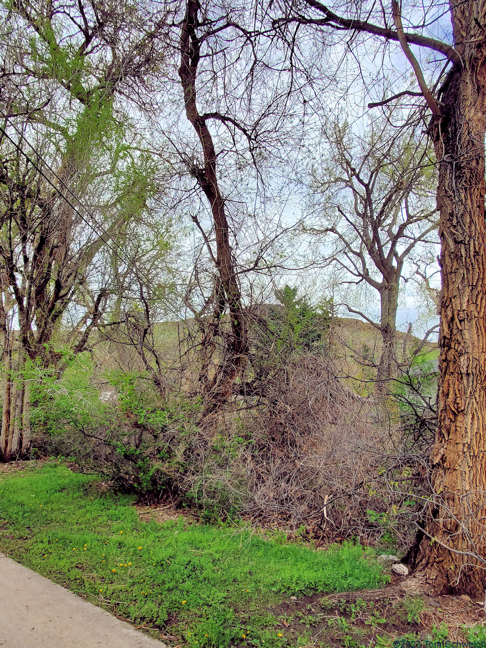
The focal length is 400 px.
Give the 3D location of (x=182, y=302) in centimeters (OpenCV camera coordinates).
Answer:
(-114, -40, 754)

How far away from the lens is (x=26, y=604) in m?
3.36

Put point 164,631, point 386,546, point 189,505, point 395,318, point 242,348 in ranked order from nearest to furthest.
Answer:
point 164,631
point 386,546
point 189,505
point 242,348
point 395,318

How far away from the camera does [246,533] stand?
16.1 feet

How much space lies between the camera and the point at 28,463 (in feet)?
29.9

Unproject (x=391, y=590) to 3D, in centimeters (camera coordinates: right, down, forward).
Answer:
(126, 225, 337)

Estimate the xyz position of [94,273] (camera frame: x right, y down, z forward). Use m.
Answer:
(-3.61, -1.23, 9.72)

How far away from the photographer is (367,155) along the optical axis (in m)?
4.59

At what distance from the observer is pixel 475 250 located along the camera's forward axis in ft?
12.4

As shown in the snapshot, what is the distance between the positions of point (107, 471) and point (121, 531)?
155 cm

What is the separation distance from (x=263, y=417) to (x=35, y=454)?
6240 mm

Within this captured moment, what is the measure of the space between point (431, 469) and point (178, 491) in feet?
12.5

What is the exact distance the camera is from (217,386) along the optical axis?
6938 millimetres

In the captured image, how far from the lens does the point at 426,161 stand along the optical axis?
23.6 ft

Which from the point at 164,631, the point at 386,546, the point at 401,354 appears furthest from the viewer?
the point at 401,354

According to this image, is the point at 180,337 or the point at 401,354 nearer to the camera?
the point at 180,337

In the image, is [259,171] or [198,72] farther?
[259,171]

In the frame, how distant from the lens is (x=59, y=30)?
7.85 metres

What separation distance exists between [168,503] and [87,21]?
8157 mm

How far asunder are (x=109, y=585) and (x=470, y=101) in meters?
5.63

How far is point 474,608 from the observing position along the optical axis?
3125 millimetres

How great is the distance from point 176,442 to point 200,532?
4.51 ft

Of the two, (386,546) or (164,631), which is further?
(386,546)
